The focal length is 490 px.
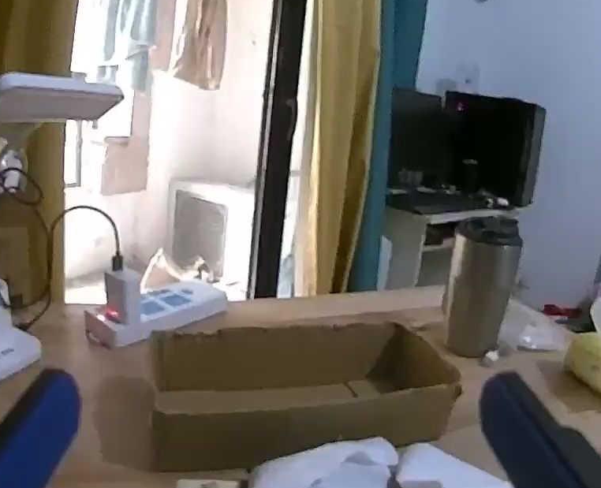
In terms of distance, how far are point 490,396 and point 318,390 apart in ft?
1.301

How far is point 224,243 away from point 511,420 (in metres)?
2.609

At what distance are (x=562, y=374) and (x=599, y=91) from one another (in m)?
1.932

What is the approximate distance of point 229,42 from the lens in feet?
5.945

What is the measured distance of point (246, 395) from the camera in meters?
0.458

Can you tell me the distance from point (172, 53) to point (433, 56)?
1296 millimetres

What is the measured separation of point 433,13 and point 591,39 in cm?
83.0

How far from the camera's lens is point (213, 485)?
30.9 centimetres

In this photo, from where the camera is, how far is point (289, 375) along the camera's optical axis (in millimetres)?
479

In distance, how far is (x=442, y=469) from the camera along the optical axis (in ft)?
1.050

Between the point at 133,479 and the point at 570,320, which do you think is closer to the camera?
the point at 133,479

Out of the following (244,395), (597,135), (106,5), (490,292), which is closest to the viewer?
(244,395)

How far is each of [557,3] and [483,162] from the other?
0.934 metres

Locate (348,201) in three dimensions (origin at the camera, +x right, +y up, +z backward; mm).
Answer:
(129, 115, -1300)

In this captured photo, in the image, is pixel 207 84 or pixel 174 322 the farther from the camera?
pixel 207 84

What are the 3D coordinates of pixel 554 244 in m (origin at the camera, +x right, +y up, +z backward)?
(1.240, -0.006, -2.126)

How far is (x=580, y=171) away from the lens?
6.552 ft

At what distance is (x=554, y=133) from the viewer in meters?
2.033

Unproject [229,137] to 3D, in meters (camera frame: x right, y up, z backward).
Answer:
(-0.371, 0.564, -2.501)

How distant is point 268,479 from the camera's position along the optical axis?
10.86 inches

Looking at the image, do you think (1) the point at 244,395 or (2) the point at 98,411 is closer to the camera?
(2) the point at 98,411

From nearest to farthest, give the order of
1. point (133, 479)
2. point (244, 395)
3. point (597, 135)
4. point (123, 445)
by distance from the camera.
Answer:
point (133, 479), point (123, 445), point (244, 395), point (597, 135)

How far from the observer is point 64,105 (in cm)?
34.9
